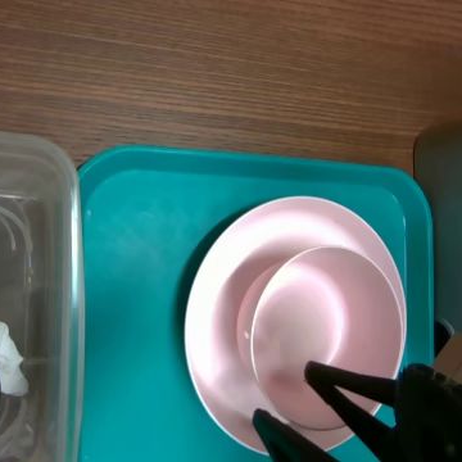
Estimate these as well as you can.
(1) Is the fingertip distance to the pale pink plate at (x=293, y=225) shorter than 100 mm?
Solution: no
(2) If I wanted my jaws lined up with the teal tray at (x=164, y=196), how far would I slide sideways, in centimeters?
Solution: 2.3 cm left
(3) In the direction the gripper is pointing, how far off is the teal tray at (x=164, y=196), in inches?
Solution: 8.0 in
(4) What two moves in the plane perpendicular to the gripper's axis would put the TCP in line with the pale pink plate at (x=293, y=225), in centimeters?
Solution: 7.3 cm right and 6.4 cm down
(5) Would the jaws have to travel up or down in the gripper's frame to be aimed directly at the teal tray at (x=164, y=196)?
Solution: down
